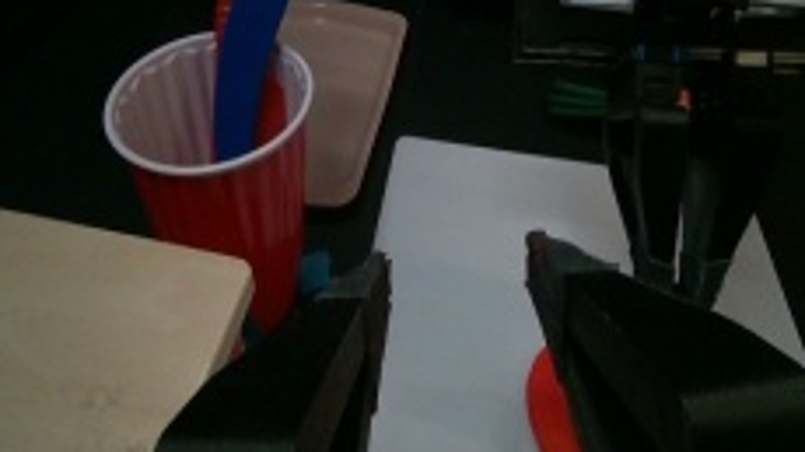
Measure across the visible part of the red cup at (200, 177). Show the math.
Actual size ≈ 7.7 cm
Opposite edges: (133, 173), (304, 185)
Size in pixels = √((304 - 133)² + (185 - 173)²) = 171 px
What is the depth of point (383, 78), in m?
0.464
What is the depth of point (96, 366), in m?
0.178
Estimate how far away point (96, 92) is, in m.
0.438
